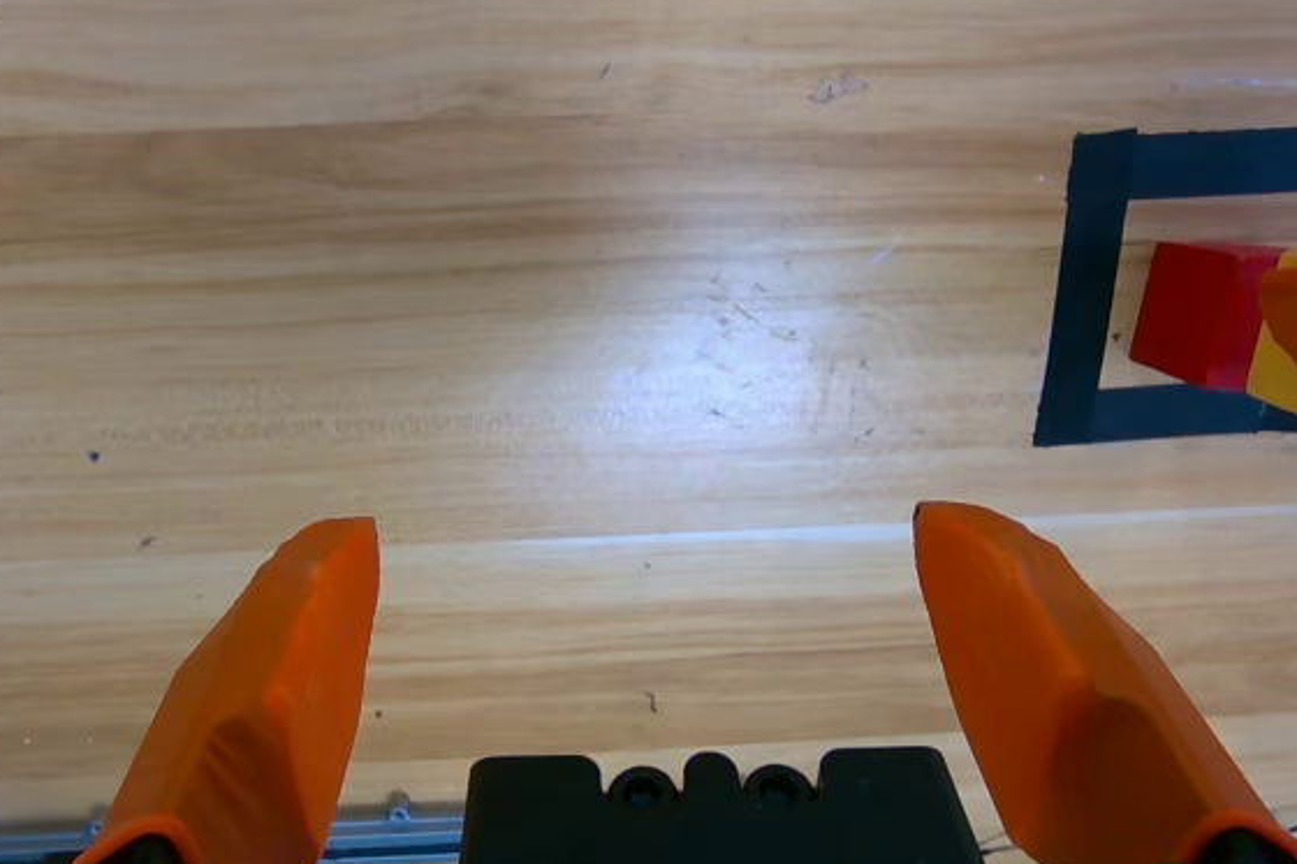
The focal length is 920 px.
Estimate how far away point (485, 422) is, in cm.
31.0
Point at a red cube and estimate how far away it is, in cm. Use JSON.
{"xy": [1200, 306], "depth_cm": 27.5}
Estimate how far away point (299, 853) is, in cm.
10.1
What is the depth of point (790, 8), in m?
0.269
